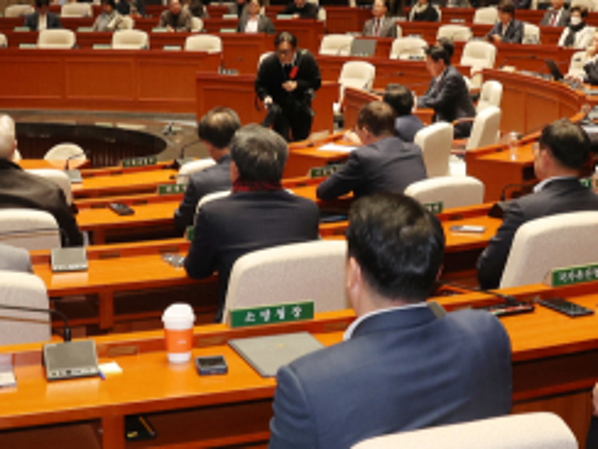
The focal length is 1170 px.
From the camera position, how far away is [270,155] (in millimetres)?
3836

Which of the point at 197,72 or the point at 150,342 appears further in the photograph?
the point at 197,72

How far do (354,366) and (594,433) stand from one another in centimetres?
116

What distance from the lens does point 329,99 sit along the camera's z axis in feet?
36.7

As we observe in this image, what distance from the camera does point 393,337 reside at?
7.38 ft

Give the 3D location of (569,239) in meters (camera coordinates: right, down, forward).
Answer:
(0.83, 0.05, 3.54)

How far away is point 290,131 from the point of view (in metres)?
10.1

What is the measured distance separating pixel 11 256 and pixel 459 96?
5.52 metres

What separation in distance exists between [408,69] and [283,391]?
885 cm

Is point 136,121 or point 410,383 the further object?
point 136,121

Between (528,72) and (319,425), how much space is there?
324 inches

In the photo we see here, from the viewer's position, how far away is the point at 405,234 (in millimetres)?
2306

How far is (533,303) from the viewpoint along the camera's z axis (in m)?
3.19

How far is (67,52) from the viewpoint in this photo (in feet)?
41.9

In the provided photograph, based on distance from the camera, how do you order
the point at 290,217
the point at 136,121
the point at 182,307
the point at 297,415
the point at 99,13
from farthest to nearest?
the point at 99,13 → the point at 136,121 → the point at 290,217 → the point at 182,307 → the point at 297,415

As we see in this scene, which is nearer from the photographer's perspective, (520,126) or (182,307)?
(182,307)

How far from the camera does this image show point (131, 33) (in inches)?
500

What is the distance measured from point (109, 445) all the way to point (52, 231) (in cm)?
176

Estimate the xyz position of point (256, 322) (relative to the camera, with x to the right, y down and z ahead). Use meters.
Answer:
(-0.11, 0.25, 3.09)

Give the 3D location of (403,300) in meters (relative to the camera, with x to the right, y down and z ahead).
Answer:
(0.21, 0.15, 2.34)

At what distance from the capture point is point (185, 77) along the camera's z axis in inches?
494

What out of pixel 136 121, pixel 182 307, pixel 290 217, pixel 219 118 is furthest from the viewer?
pixel 136 121

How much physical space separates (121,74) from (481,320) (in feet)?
35.4
